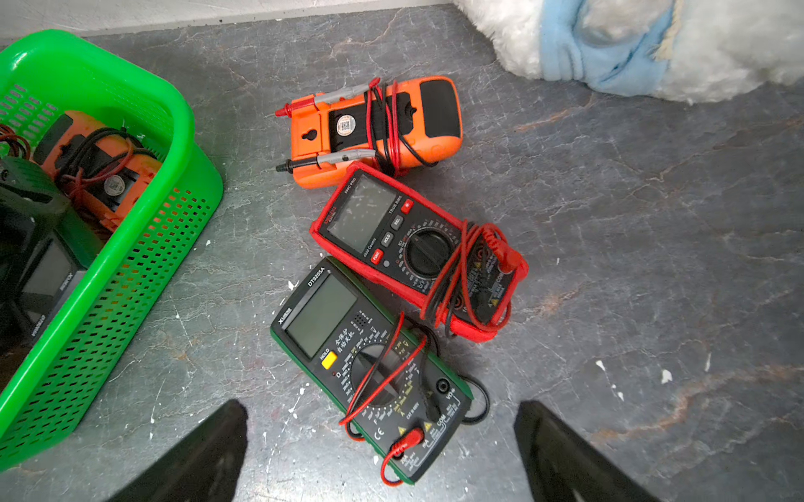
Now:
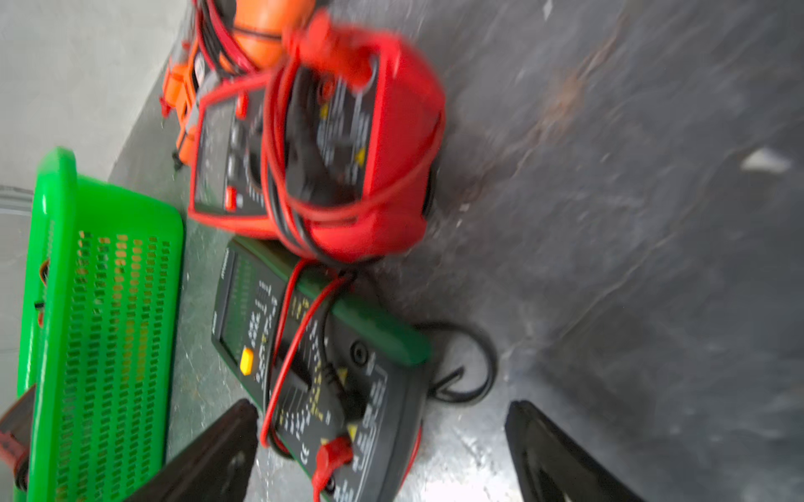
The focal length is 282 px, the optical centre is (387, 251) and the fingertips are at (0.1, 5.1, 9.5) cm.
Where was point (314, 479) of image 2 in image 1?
[392, 449]
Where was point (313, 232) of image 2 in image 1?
[453, 321]
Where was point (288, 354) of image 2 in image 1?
[393, 373]
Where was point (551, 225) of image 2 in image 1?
[532, 353]
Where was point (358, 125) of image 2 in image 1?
[498, 286]
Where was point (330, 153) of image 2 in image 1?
[477, 288]
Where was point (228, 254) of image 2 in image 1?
[321, 270]
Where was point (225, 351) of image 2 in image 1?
[292, 342]
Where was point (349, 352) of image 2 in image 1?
[435, 383]
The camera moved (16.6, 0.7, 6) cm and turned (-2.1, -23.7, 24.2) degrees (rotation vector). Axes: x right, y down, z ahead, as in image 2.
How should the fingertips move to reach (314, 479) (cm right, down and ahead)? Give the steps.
Match in image 1: (392, 449)
Lens distortion: small
Without the rotation = (392, 449) rotated by (2.1, 23.7, -24.2) degrees = (607, 417)
Shift in x = 607 - 314 = 293 px
Pixels from centre = 607 - 387 = 220 px
Depth = (focal length · move right - pixels from centre · move ahead) / shift = (282 · 16.6 - 220 · 6) / 293 = (4681.2 - 1320) / 293 = 3361.2 / 293 = 11.5 cm
Right of the camera ≈ -3.0 cm
Down from the camera ≈ 8.7 cm
Offset = (right, down, depth) - fingertips = (-3.0, 8.7, 11.5) - (0.1, 5.1, 9.5) = (-3.1, 3.6, 2.0) cm
Between the fingers? no
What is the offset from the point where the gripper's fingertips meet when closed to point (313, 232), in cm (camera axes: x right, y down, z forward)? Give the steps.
Match in image 1: (453, 321)
Lens distortion: small
Without the rotation = (453, 321) rotated by (2.1, 23.7, -24.2) degrees = (623, 256)
Shift in x = 623 - 313 = 310 px
Pixels from centre = 623 - 387 = 236 px
Depth = (focal length · move right - pixels from centre · move ahead) / shift = (282 · 16.6 - 236 · 6) / 310 = (4681.2 - 1416) / 310 = 3265.2 / 310 = 10.5 cm
Right of the camera = (x - centre x) · depth / focal length = (313 - 387) · 10.5 / 282 = -2.8 cm
Down from the camera = (y - centre y) · depth / focal length = (232 - 251) · 10.5 / 282 = -0.7 cm
Offset = (right, down, depth) - fingertips = (-2.8, -0.7, 10.5) - (0.1, 5.1, 9.5) = (-2.9, -5.8, 1.0) cm
Between the fingers? no
